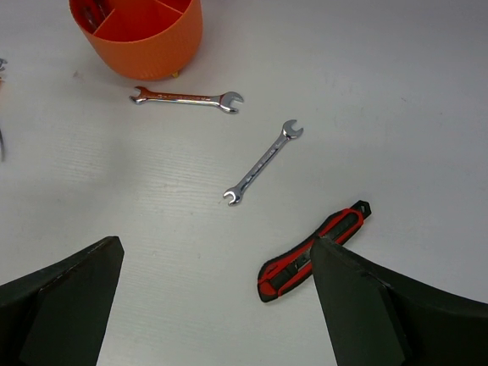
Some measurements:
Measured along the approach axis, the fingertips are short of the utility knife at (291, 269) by 9.6 centimeters.
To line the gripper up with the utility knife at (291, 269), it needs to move 8.3 centimeters to the right.
